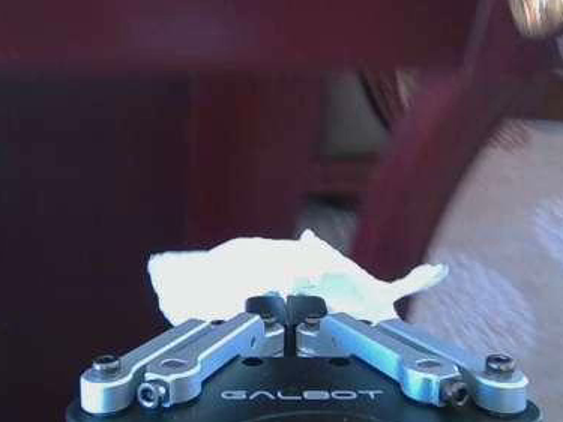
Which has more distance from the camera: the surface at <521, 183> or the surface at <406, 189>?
the surface at <521, 183>

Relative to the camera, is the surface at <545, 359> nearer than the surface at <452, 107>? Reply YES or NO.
NO

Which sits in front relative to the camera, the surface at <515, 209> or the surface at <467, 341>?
the surface at <467, 341>

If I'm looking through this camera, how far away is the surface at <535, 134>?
1910 mm

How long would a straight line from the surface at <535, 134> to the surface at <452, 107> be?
1675 mm

